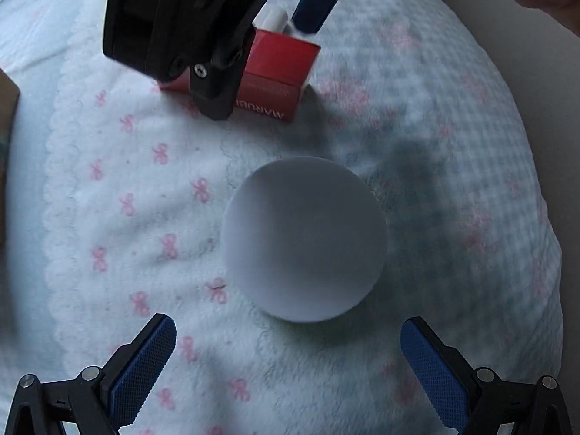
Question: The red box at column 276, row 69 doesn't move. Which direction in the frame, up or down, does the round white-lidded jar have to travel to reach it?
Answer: up

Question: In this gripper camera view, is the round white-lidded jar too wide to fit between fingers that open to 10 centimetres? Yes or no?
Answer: no

